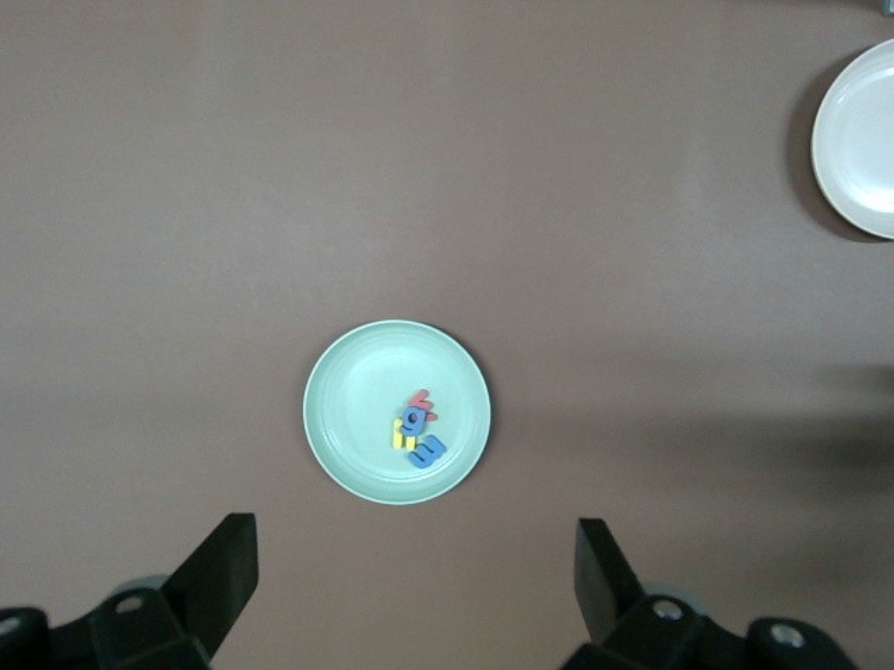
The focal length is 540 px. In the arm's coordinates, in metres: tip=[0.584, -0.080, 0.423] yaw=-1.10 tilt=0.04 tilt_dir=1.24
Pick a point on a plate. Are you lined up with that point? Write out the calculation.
Plate: pixel (368, 380)
Where the gripper would land: (454, 375)
Gap right in the picture ~ -0.095 m
Gap up in the picture ~ -0.003 m
Picture right, in the arm's axes = (cos(yaw), sin(yaw)) = (cos(-1.10), sin(-1.10)) = (0.454, -0.891)
Picture up, in the arm's axes = (-sin(yaw), cos(yaw)) = (0.891, 0.454)
Move = gap right * picture right + gap up * picture up = -0.095 * (0.454, -0.891) + (-0.003) * (0.891, 0.454) = (-0.046, 0.083) m
New position = tip + move = (0.584, -0.080) + (-0.046, 0.083) = (0.538, 0.003) m
Distance to move = sqrt((-0.046)**2 + 0.083**2) = 0.095 m
Lined up (within 0.02 m)? 0.095 >= 0.02, so no
